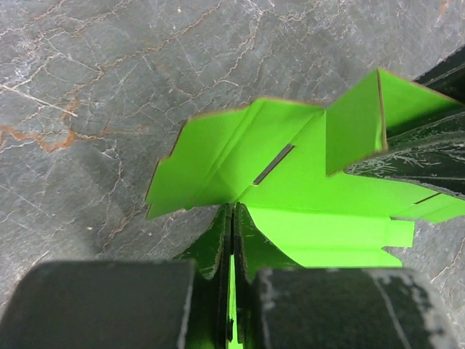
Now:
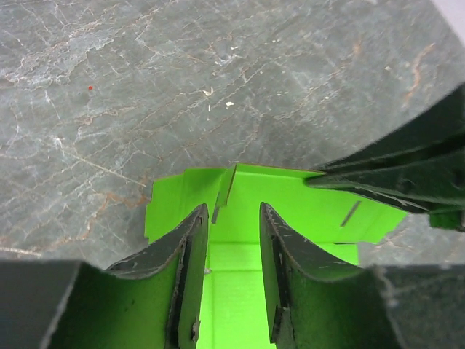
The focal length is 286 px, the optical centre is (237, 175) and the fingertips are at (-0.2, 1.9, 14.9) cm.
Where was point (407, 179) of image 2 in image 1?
out of view
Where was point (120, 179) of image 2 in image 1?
[27, 102]
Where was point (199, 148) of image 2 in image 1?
[166, 56]
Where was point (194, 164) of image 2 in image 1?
[159, 81]
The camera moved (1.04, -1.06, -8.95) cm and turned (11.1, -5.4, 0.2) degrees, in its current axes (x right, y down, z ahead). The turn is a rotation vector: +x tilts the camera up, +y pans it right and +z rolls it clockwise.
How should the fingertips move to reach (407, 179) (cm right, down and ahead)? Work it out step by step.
In image 1: out of view, so can't triangulate
Depth ≈ 14.6 cm
Right of the camera = (x - centre x) × depth / focal length = (407 - 237) × 14.6 / 286 = 8.7 cm
Down from the camera = (y - centre y) × depth / focal length = (179 - 175) × 14.6 / 286 = 0.2 cm
Offset = (right, down, depth) - fingertips = (8.7, 0.2, 14.6) - (-0.2, 1.9, 14.9) = (8.9, -1.7, -0.3) cm
Between the fingers? no
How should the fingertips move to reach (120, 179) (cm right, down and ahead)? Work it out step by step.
In image 1: (27, 102)
Lens distortion: small
Without the rotation = (27, 102) rotated by (-11.1, 5.4, -0.2) degrees = (71, 162)
Parallax in x = 71 - 120 = -49 px
Pixels from centre = 71 - 237 = -166 px
Depth = (focal length × move right - pixels from centre × move ahead) / parallax = (286 × 1.04 - (-166) × (-8.95)) / (-49) = (297.44 - 1485.7) / (-49) = -1188.26 / (-49) = 24.3 cm
Right of the camera = (x - centre x) × depth / focal length = (120 - 237) × 24.3 / 286 = -9.9 cm
Down from the camera = (y - centre y) × depth / focal length = (179 - 175) × 24.3 / 286 = 0.3 cm
Offset = (right, down, depth) - fingertips = (-9.9, 0.3, 24.3) - (-0.2, 1.9, 14.9) = (-9.7, -1.6, 9.4) cm
Between the fingers? no
